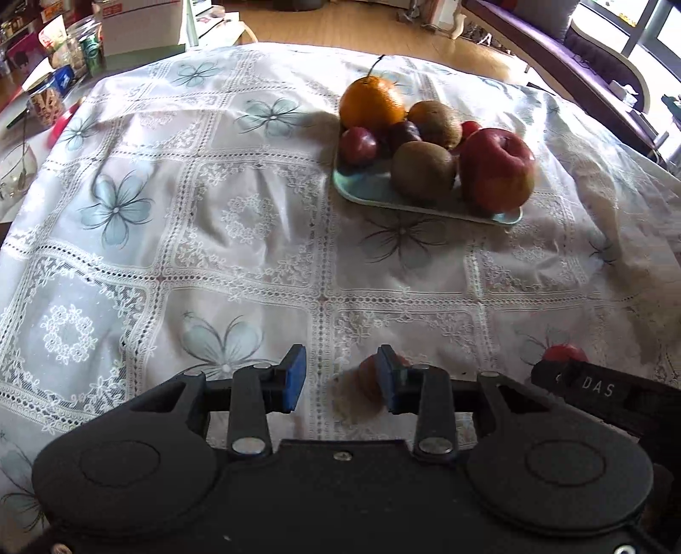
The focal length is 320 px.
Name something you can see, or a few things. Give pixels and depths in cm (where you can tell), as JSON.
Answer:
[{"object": "small red plum", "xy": [357, 144], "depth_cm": 26.7}, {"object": "white lace-patterned tablecloth", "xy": [238, 238]}, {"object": "pale blue-green tray", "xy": [365, 189], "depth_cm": 27.2}, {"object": "large red apple", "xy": [496, 170], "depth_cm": 23.2}, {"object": "darker purple plum", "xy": [402, 132], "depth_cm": 27.1}, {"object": "orange", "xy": [372, 102], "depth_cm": 26.7}]

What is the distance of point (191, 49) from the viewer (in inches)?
21.34

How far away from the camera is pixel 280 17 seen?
1500mm

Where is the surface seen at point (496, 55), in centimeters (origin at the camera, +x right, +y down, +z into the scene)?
(109.8, -161.0, 168.7)

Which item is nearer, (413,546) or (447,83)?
(413,546)

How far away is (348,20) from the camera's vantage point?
1568 mm

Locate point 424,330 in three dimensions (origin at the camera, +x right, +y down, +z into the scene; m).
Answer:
(0.062, 0.041, 0.241)

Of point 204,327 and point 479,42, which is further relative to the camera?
point 479,42

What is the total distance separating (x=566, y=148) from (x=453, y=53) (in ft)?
5.574

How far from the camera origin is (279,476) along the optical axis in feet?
0.170

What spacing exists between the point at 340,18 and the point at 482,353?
2.217 m

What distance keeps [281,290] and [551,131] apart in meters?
0.532

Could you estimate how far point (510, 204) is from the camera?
0.810 ft

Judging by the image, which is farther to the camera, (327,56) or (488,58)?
(488,58)

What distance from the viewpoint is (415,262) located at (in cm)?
26.1

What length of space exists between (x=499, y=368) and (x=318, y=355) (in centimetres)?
14.2

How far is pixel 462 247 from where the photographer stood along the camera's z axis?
270 mm

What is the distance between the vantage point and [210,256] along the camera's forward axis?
0.764ft
